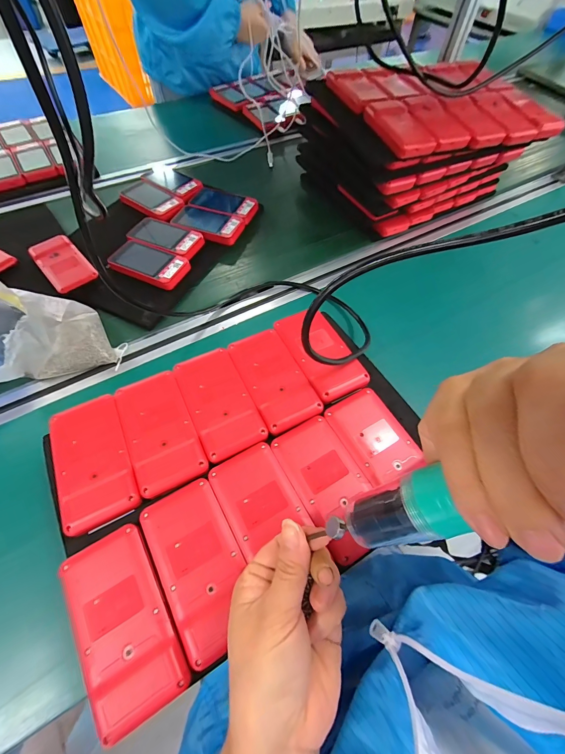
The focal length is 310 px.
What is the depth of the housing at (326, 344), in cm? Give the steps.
Edges: (296, 314), (348, 394)
True size ≈ 11.0 cm
Apparent size = √((348 − 296)² + (394 − 314)²) = 95 px
Distance = focal length × true size ÷ apparent size = 310 × 11.0 ÷ 95 = 35.9 cm
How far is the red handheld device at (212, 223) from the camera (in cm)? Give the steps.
Edges: (176, 215), (241, 234)
True size ≈ 12.0 cm
Apparent size = √((241 − 176)² + (234 − 215)²) = 68 px
Distance = focal length × true size ÷ apparent size = 310 × 12.0 ÷ 68 = 54.7 cm
